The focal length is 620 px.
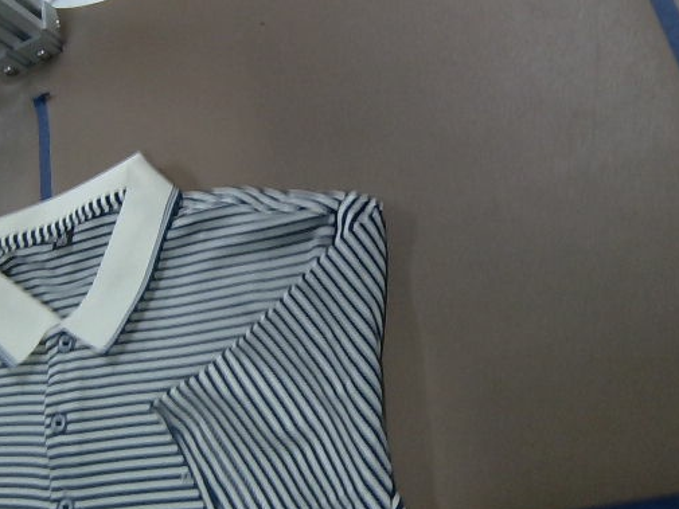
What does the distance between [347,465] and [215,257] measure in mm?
143

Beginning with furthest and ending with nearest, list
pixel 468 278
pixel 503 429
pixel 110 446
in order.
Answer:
pixel 110 446 → pixel 468 278 → pixel 503 429

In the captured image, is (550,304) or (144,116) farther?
(144,116)

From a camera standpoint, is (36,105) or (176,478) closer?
(176,478)

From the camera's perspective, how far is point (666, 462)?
0.270 meters

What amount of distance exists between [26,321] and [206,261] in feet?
0.440

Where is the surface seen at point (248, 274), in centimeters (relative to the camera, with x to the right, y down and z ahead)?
(-5.3, 1.2, 36.2)

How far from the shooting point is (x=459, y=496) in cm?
29.5

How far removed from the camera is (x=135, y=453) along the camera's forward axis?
360 millimetres

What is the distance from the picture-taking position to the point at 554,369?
0.294 metres

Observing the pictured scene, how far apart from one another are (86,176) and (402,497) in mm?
296

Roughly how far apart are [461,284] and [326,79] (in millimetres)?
152

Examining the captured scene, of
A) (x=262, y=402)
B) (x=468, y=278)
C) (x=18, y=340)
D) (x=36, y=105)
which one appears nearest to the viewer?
(x=468, y=278)

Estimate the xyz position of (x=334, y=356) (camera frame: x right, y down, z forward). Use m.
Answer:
(-0.003, 0.054, 0.329)

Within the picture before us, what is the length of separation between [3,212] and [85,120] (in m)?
0.092

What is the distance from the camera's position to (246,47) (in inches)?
15.88

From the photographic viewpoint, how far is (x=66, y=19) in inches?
18.07

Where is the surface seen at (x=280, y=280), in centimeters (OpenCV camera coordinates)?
(-3.4, 1.5, 35.5)

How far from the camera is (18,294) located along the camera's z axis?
41.1 cm

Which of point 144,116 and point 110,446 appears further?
point 144,116

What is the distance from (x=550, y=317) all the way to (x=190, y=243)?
0.695ft

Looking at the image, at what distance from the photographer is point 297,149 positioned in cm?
37.2

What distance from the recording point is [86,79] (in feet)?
1.469
